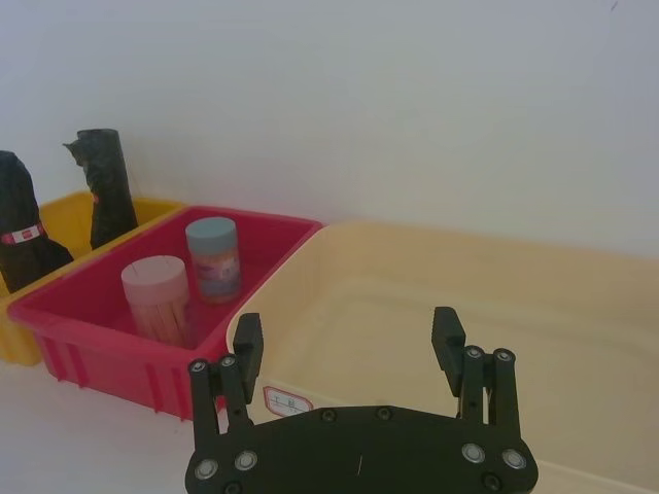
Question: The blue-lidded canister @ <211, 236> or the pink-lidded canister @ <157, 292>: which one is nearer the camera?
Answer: the pink-lidded canister

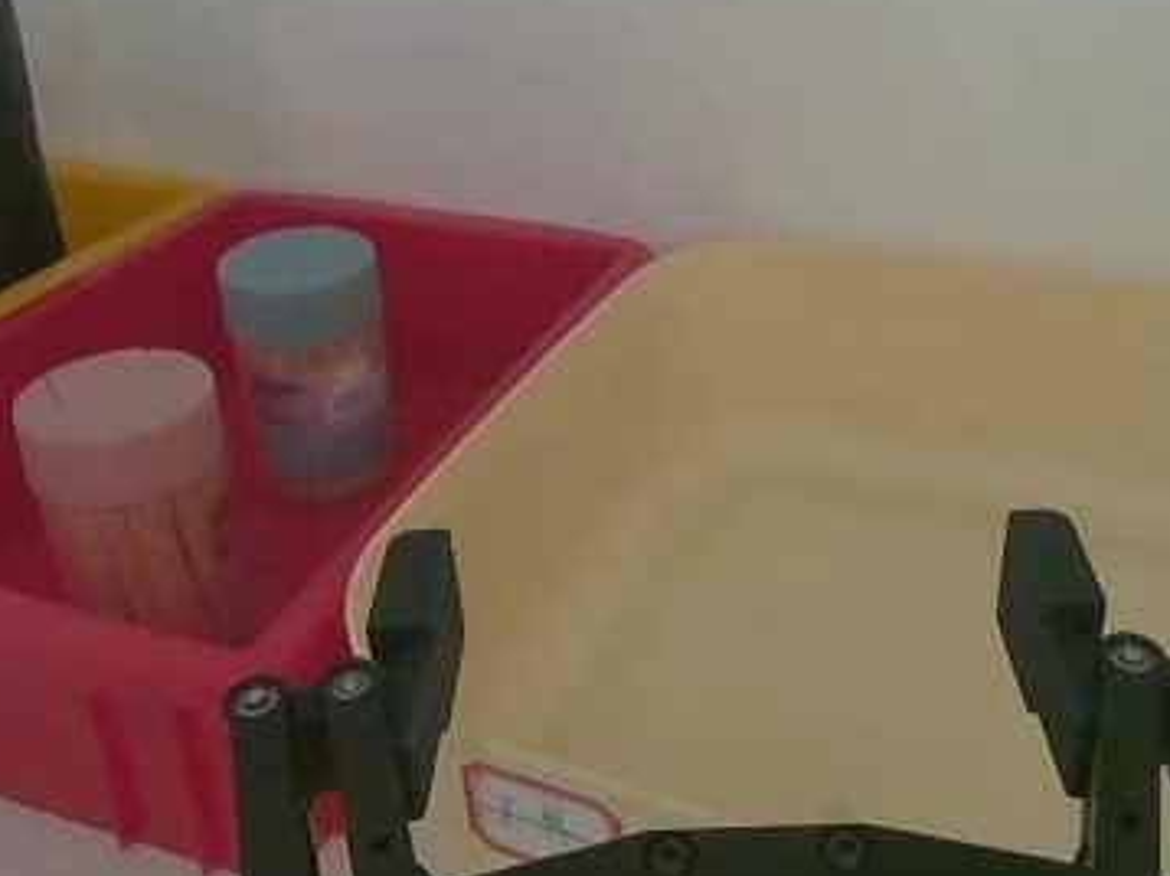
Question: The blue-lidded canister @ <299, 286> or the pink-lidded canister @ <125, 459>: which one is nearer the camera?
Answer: the pink-lidded canister

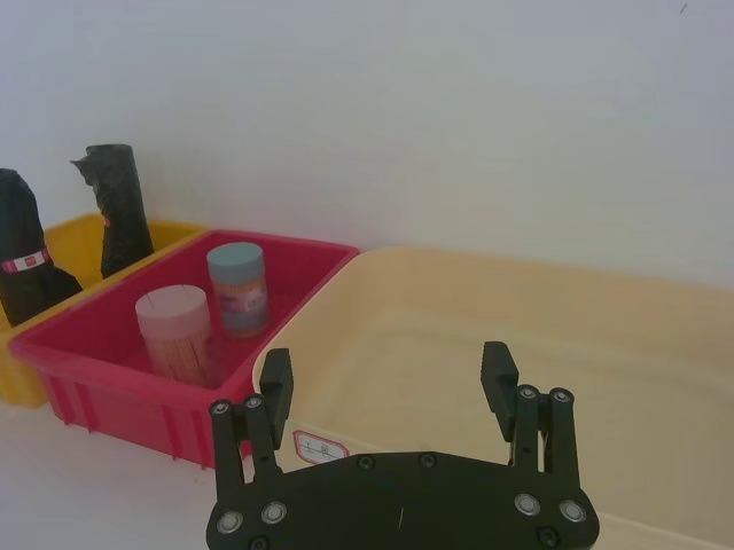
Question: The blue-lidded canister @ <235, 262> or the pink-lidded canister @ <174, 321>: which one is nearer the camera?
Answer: the pink-lidded canister

